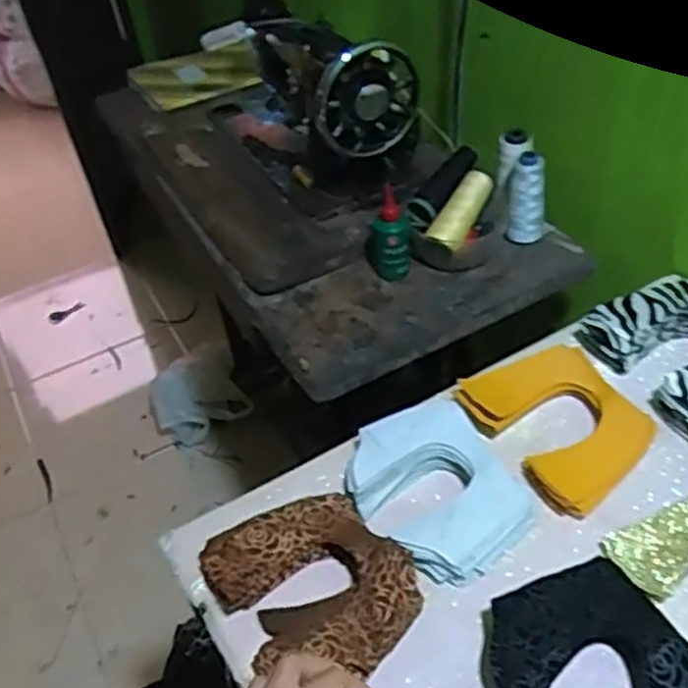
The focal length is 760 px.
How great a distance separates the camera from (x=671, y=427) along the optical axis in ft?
2.341

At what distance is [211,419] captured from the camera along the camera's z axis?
5.679ft

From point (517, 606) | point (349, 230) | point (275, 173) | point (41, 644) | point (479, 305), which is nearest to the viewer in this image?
point (517, 606)

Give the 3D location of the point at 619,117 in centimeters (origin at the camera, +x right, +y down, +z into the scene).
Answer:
(33.4, -27.5, 90.3)

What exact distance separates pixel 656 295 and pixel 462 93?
501mm

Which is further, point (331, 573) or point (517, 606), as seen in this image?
point (331, 573)

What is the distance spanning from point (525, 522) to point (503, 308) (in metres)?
0.320

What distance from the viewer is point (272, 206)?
1.047m

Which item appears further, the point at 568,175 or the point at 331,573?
the point at 568,175

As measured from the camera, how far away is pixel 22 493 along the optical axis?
1729 mm

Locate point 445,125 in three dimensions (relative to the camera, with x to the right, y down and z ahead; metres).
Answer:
(0.161, -0.348, 1.197)

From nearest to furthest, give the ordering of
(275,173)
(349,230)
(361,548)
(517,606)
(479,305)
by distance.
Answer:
(517,606) < (361,548) < (479,305) < (349,230) < (275,173)

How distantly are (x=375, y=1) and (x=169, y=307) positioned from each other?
3.942ft

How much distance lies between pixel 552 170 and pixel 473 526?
2.053 ft

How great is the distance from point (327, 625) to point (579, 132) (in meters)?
0.714

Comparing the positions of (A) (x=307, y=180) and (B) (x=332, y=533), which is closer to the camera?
(B) (x=332, y=533)

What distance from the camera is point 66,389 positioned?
1.990m

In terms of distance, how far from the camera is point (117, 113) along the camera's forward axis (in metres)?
1.467

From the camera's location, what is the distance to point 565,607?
1.843 ft

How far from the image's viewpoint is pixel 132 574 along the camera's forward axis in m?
1.536

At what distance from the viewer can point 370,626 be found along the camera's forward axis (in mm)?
575

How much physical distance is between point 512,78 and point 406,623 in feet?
2.549

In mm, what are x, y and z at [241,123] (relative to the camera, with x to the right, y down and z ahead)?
(-163, -354, 1220)
